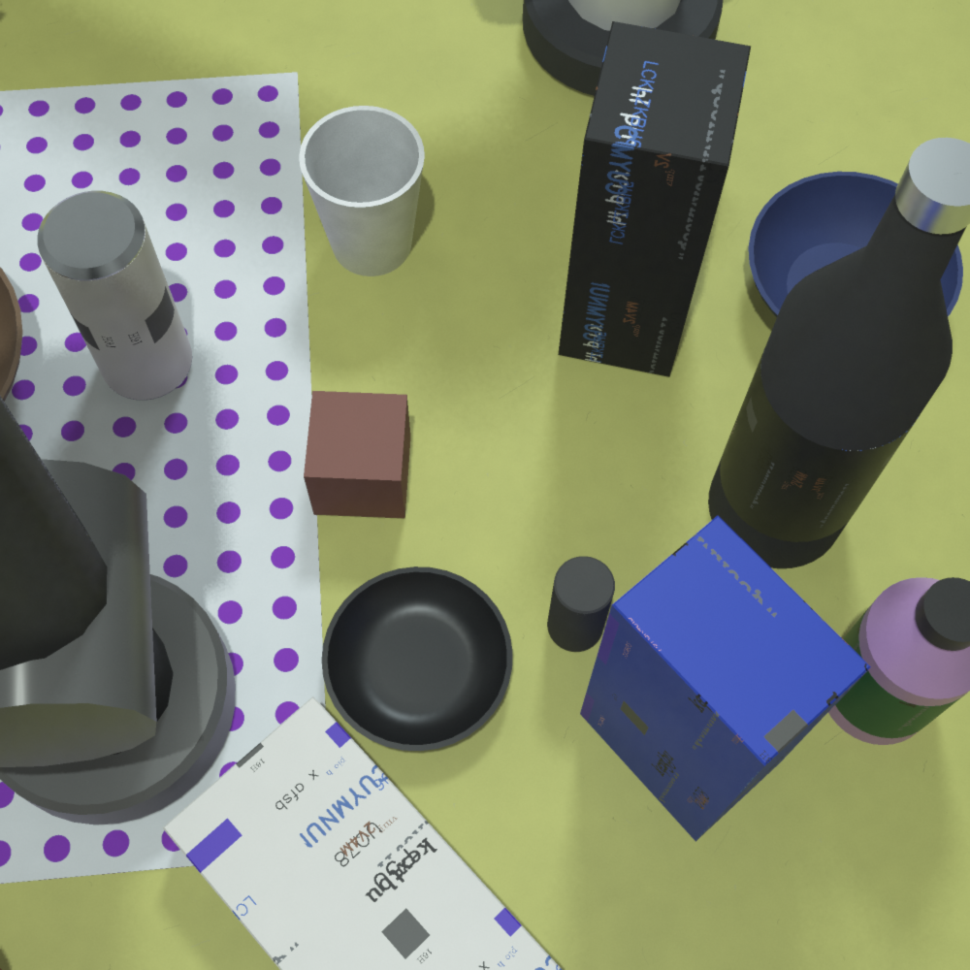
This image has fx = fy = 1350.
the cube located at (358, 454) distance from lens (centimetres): 70.8
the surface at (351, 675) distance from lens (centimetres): 70.5
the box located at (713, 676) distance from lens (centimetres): 53.3
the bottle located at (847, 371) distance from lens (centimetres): 55.9
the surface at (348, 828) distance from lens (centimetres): 64.3
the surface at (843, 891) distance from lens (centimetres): 66.9
